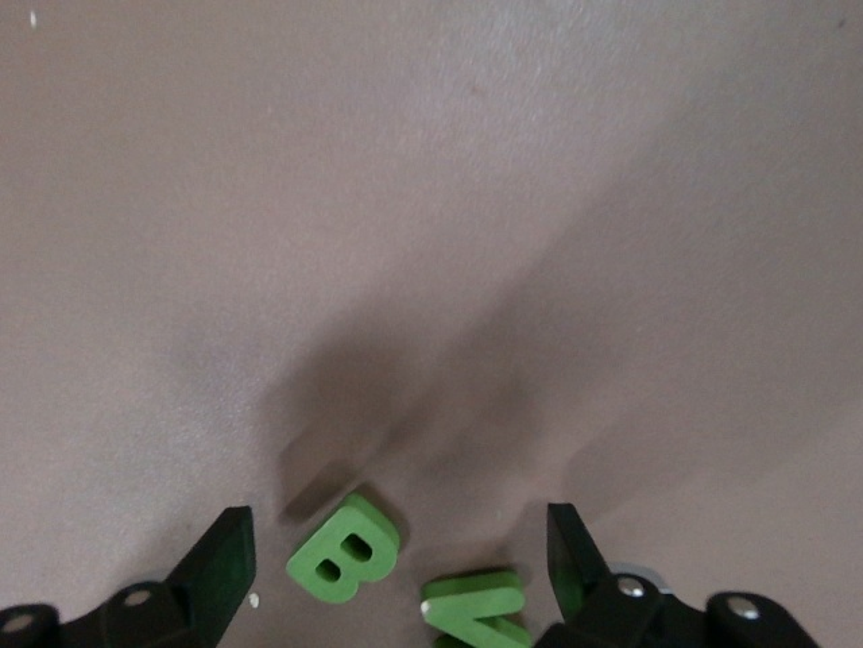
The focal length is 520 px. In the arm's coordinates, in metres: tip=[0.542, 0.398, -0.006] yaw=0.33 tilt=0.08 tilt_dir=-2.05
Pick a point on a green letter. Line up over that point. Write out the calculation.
Green letter: at (352, 550)
Where the gripper would land: (400, 516)
Error right in the picture: about -0.014 m
Error up in the picture: about -0.008 m
Picture right, in the arm's axes = (cos(yaw), sin(yaw)) = (cos(0.33), sin(0.33)) = (0.946, 0.324)
Picture up, in the arm's axes = (-sin(yaw), cos(yaw)) = (-0.324, 0.946)
Move = error right * picture right + error up * picture up = -0.014 * (0.946, 0.324) + (-0.008) * (-0.324, 0.946) = (-0.011, -0.012) m
Target = tip + move = (0.542, 0.398) + (-0.011, -0.012) = (0.531, 0.386) m
Distance to move = sqrt((-0.011)^2 + (-0.012)^2) = 0.016 m
Lined up already (within 0.02 m)? 0.016 < 0.02, so yes
